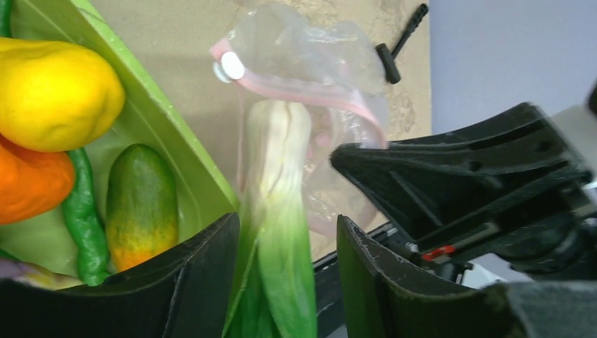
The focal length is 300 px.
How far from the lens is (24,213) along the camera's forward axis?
18.4 cm

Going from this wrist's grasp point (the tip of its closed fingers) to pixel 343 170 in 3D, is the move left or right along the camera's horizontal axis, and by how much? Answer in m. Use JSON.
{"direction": "right", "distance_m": 0.034}

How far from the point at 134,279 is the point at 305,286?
165 mm

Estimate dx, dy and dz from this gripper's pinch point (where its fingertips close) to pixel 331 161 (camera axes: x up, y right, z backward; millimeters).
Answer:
(30, 26, -46)

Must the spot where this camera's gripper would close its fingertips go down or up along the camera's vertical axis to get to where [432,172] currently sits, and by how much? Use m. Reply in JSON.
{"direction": "up", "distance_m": 0.023}

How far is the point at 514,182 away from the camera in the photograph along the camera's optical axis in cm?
16.4

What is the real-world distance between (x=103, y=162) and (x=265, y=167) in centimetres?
14.1

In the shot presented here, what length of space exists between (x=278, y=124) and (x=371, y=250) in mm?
153

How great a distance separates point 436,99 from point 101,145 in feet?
2.29

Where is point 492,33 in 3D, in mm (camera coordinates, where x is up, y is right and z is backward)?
(283, 393, -622)

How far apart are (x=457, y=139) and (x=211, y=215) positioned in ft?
0.73

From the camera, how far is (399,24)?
22.36 inches

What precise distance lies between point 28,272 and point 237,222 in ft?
0.51

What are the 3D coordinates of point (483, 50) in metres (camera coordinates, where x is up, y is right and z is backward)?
(0.255, 0.385, -0.640)

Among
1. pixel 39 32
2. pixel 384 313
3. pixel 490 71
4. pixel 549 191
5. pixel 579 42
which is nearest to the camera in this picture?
pixel 384 313

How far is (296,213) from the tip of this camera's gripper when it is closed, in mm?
91

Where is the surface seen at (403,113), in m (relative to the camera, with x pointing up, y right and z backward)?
(0.114, 0.201, -0.602)

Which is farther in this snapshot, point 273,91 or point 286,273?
point 286,273

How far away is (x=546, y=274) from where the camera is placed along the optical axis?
20.5 centimetres

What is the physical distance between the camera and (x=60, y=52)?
0.578 ft

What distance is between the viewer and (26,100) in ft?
0.53

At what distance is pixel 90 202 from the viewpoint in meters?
0.24

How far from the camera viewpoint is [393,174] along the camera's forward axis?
0.614 ft

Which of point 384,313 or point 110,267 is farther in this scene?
point 110,267

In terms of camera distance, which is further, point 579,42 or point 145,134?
point 579,42

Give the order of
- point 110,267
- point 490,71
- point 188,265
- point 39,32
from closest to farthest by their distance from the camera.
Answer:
point 188,265 → point 39,32 → point 110,267 → point 490,71

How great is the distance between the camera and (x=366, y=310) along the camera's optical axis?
0.254 feet
